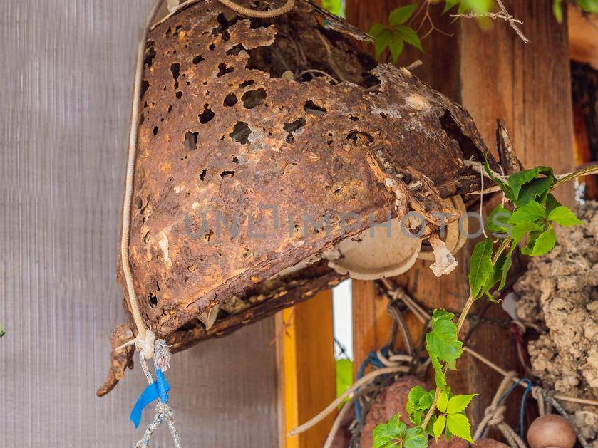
[INFO] the wooden beam at [488, 100] camera range (cm): 131.8
[INFO] far object the rusty metal object at [274, 162] vs the yellow painted wooden frame at [303, 405]: yellow painted wooden frame
[INFO] distance from camera to the surface at [214, 236] (cm): 99.0
[INFO] dist the wooden beam at [488, 100] to the yellow painted wooden frame at [303, 405] (cm): 33.3
[INFO] the surface at [345, 202] depth (from camera) (cm): 98.6
